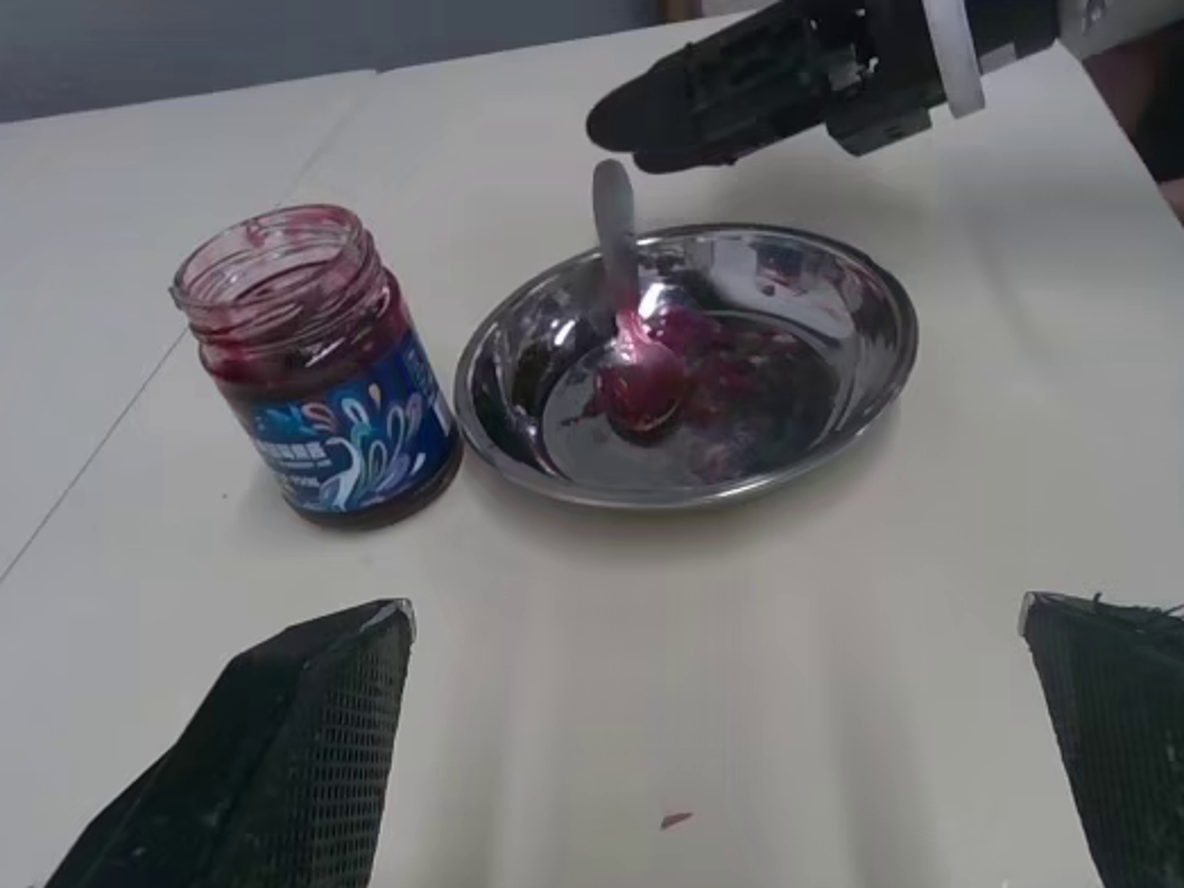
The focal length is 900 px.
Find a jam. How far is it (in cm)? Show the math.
Pixel: (293, 304)
Endpoints: (248, 221), (396, 517)
Apparent size = √((396 - 248)² + (517 - 221)²) = 331 px
True size ≈ 8.8 cm
Depth = focal length × true size / apparent size = 900 × 8.8 / 331 = 23.9 cm
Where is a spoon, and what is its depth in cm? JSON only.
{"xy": [639, 374], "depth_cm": 28.6}
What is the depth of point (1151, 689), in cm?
7.7
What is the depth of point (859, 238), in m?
0.336
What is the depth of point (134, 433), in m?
0.334
